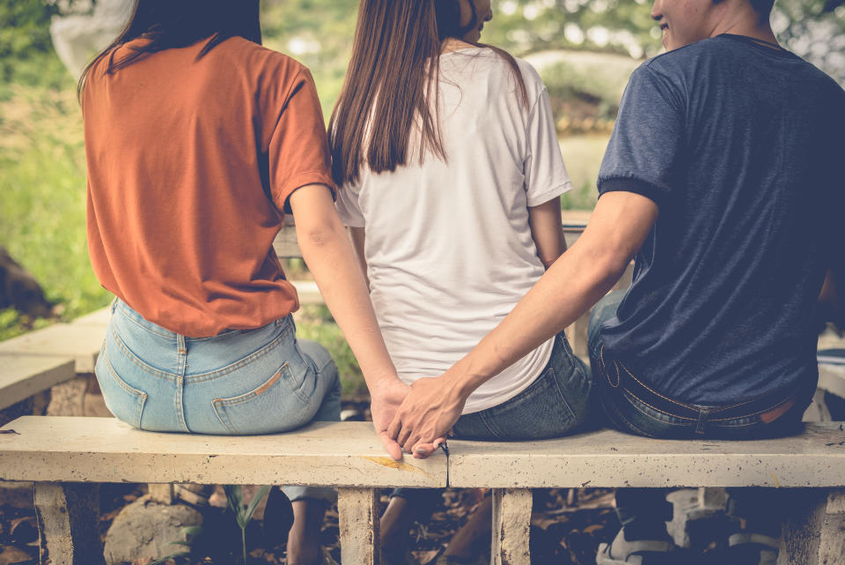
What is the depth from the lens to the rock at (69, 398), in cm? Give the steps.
Edge pixels: (50, 391), (87, 391)
Actual size across the view ≈ 15.3 cm
Size in pixels = 87 - 50 = 37 px
Focal length ≈ 730 px
Distance from the camera = focal length × actual size / size in pixels = 730 × 15.3 / 37 = 301.9 cm
